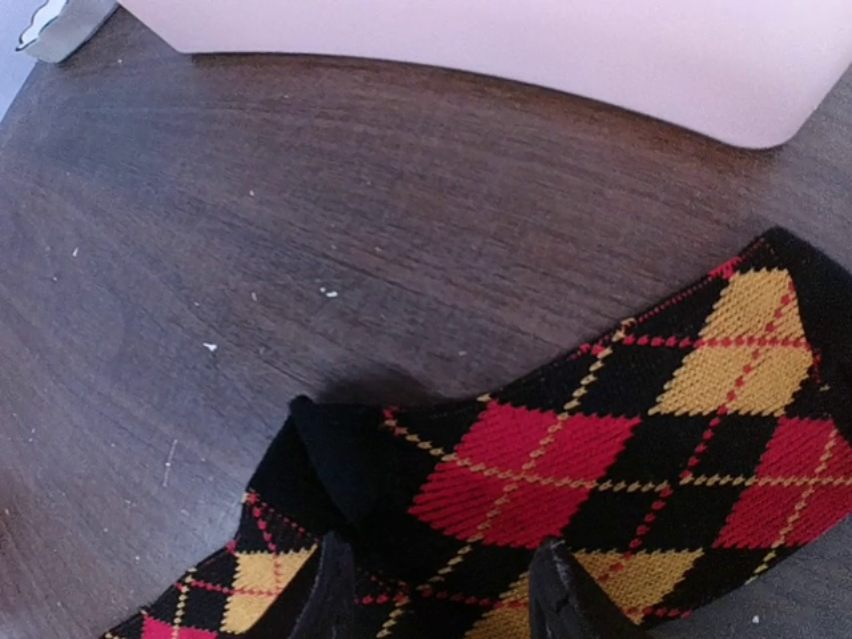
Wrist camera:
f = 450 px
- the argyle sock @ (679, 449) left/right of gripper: Right.
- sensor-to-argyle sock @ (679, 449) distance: 3.5in.
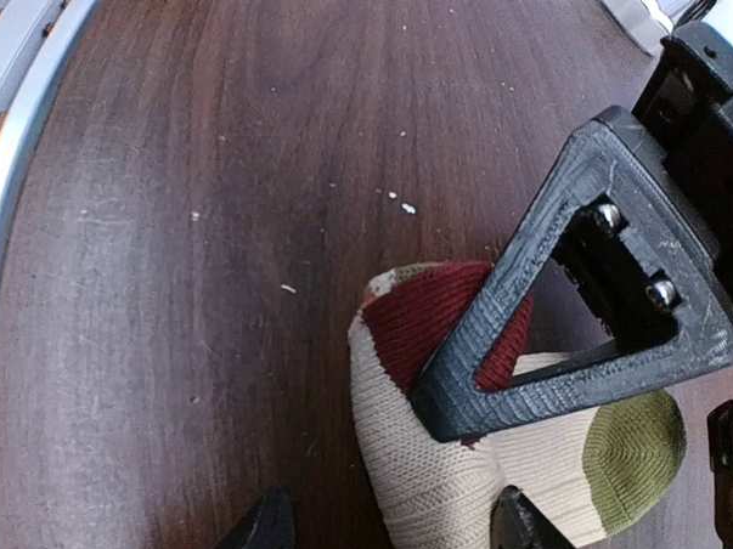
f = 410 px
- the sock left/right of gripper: Right.
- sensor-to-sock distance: 5.3in.
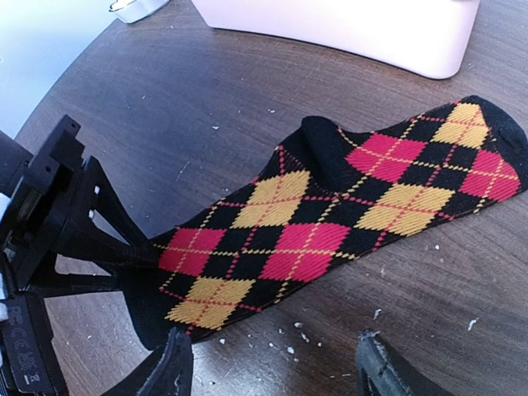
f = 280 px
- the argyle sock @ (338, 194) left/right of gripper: Right.
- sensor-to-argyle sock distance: 6.3in.
